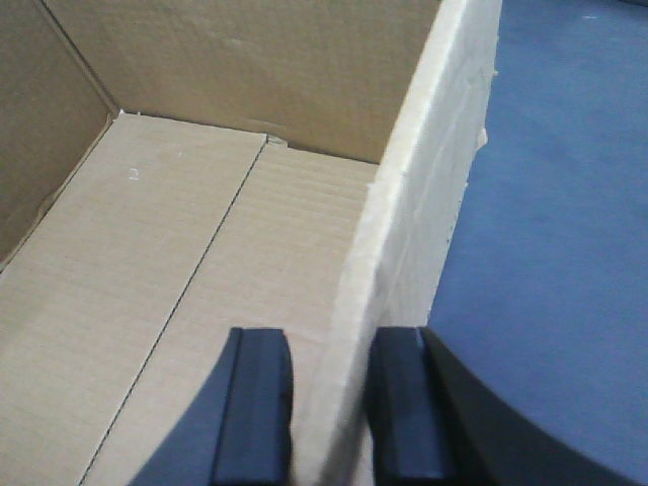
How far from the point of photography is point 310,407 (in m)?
0.085

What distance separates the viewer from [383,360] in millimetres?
92

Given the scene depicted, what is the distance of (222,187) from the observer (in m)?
0.364

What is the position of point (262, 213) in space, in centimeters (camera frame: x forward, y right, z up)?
(33.9, -4.1, 1.0)

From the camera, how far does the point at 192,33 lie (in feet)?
1.003

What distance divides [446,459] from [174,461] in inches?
1.52

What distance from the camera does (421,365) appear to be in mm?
91

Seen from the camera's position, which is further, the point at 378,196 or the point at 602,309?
the point at 602,309

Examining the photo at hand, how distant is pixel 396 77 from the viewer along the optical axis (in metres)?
0.269

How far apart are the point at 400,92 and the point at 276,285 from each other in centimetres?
13.5

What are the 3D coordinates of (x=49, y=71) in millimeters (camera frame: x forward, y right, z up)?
(354, -193, 110)

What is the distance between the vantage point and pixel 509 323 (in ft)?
1.615

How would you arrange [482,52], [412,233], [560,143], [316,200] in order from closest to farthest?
[412,233] → [482,52] → [316,200] → [560,143]

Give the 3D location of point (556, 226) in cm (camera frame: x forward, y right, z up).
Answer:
(54.9, 25.5, 0.1)

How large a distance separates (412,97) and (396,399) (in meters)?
0.062

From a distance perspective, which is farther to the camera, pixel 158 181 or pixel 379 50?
pixel 158 181

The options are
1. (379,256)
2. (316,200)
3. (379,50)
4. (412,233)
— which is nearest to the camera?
(379,256)

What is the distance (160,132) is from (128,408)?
244mm

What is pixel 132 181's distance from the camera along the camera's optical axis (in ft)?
1.298

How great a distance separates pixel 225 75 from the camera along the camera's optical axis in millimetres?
326

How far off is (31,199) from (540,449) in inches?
15.68

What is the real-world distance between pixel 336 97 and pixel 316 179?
64 millimetres

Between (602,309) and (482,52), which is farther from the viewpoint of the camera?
(602,309)
